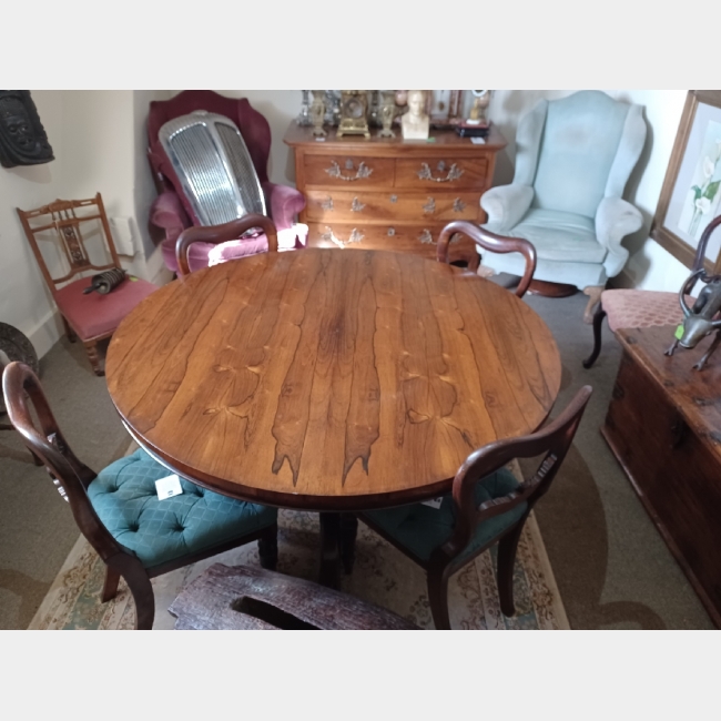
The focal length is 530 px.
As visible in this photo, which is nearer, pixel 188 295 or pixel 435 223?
pixel 188 295

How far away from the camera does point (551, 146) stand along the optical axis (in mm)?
3191

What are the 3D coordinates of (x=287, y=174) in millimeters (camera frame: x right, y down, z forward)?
(-521, -1331, 3793)

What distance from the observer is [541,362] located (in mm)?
1400

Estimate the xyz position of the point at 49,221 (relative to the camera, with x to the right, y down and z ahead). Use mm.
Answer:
(-1598, -715, 2719)

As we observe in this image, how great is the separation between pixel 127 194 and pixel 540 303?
2521 mm

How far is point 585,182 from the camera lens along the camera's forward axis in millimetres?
3164

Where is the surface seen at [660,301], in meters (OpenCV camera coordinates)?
(1.33, -0.26, 2.35)

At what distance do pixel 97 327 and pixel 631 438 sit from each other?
7.55ft

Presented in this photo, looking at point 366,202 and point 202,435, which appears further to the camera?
point 366,202

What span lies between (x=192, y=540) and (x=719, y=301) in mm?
1743

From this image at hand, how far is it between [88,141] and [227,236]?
158 cm

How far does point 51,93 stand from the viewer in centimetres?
273

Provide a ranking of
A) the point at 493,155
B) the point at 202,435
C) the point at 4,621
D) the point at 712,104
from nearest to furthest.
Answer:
the point at 202,435 → the point at 4,621 → the point at 712,104 → the point at 493,155

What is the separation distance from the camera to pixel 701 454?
1.63 meters

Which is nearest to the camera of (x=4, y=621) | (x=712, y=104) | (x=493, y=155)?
(x=4, y=621)

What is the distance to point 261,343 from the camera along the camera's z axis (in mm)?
1452

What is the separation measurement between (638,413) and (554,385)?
91 centimetres

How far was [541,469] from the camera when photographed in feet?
4.07

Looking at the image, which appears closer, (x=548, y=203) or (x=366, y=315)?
(x=366, y=315)

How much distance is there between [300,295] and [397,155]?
1676mm

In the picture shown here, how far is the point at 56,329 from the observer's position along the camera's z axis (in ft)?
9.23

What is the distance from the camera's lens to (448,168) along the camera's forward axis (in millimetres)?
3088
